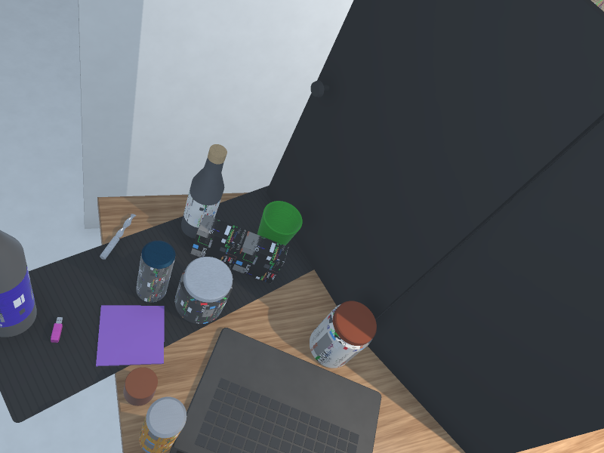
How far is the jar located at (343, 334) from where the picture was taken?
a) 168.0 cm
b) 80.7 cm
c) 349.7 cm
b

What's the straight distance from the tile located at (130, 335) over to the jar located at (343, 334)?
a) 9.8 cm
b) 18.8 cm
c) 36.0 cm
c

Less than 40 cm between the lens and the spot at (410, 448)?
a) Yes
b) No
b

Relative to the spot at (312, 232), how far back does the spot at (7, 225) sit?
a) 51.6 cm
b) 74.5 cm
c) 155.2 cm
d) 107.5 cm
a

